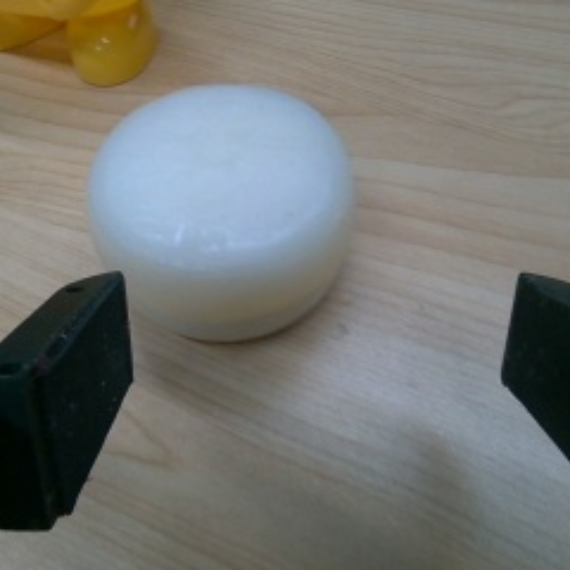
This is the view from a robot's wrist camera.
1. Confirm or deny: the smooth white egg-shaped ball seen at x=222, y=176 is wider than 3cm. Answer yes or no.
Yes.
